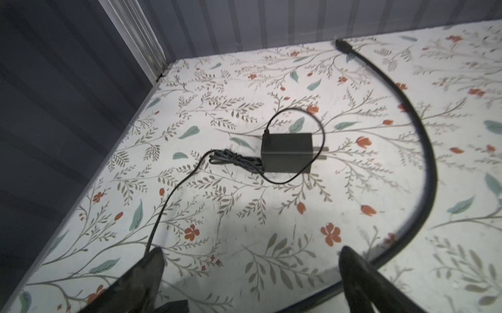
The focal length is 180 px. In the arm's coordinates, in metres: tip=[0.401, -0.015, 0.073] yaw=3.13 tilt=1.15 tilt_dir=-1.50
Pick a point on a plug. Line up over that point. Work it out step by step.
Plug: pixel (286, 149)
Where the gripper would land: (264, 275)
Gap right in the picture: about 0.031 m
Gap up in the picture: about 0.088 m
Picture right, in the arm's axes = (cos(yaw), sin(yaw)) = (cos(3.13), sin(3.13)) = (-1.000, 0.012)
Picture up, in the arm's axes = (-sin(yaw), cos(yaw)) = (-0.012, -1.000)
Move = gap right * picture right + gap up * picture up = 0.031 * (-1.000, 0.012) + 0.088 * (-0.012, -1.000) = (-0.032, -0.088) m
Target = tip + move = (0.401, -0.015) + (-0.032, -0.088) = (0.369, -0.103) m
Length of the move = sqrt((-0.032)^2 + (-0.088)^2) = 0.094 m
Lined up before the move (within 0.02 m)? 0.094 >= 0.02, so no
